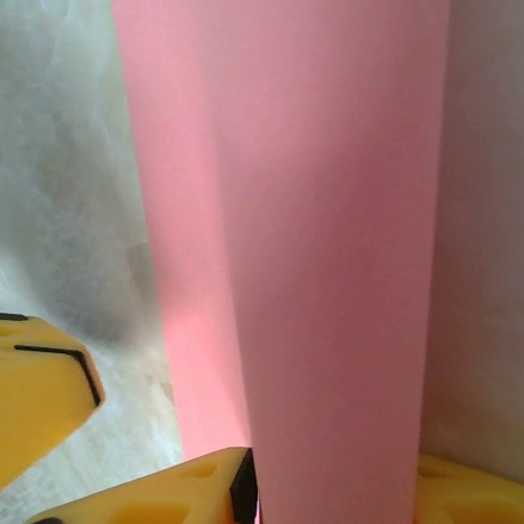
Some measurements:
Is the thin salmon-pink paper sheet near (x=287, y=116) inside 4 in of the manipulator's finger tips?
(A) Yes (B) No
(A) Yes
